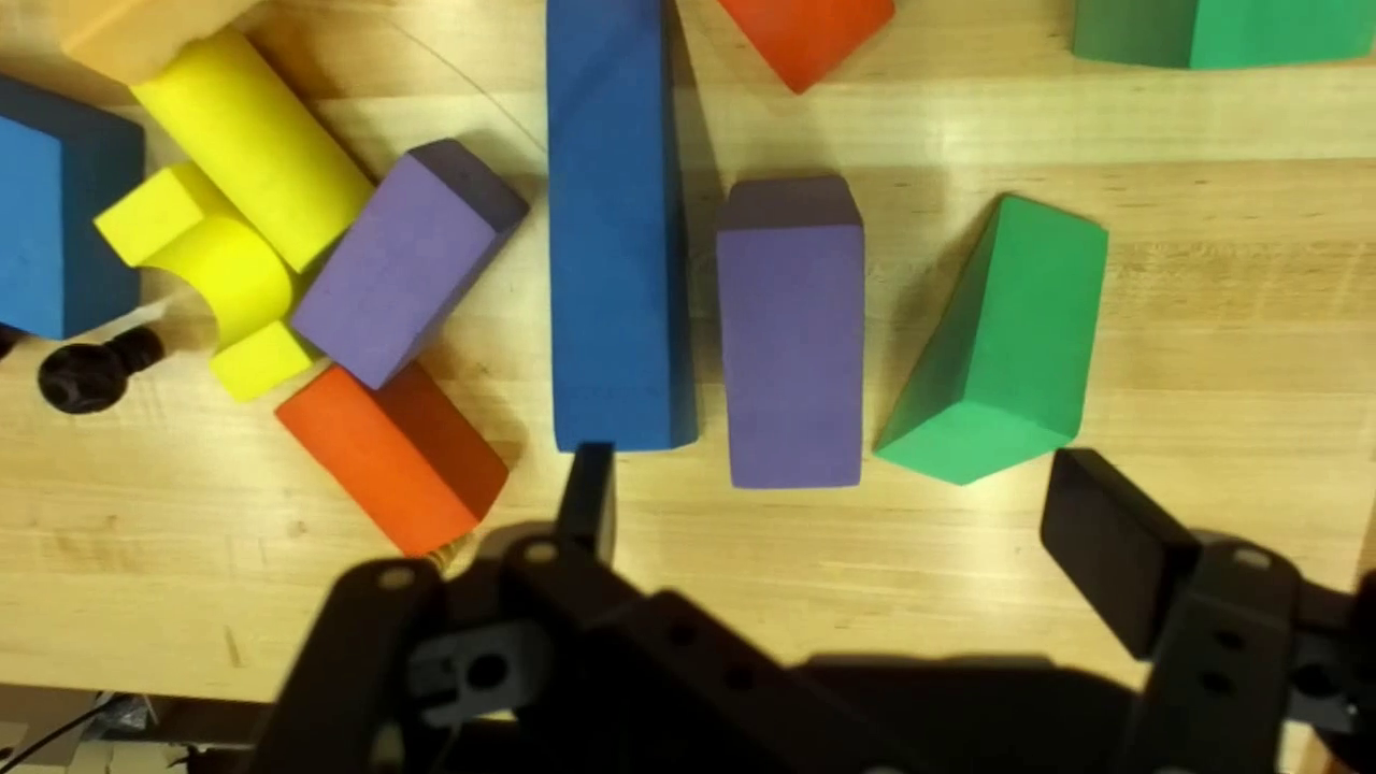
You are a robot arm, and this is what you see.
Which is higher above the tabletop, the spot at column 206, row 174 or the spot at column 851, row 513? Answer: The spot at column 206, row 174
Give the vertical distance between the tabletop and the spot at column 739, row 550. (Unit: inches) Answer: 0.0 inches
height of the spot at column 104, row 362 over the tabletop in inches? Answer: 1.2 inches
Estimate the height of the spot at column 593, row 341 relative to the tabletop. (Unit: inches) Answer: 2.2 inches
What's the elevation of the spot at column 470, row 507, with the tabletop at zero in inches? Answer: 1.5 inches
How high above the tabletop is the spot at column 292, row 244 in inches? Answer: 1.4 inches
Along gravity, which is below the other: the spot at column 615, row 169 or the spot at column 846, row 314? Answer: The spot at column 615, row 169
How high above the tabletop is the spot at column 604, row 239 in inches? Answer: 1.7 inches
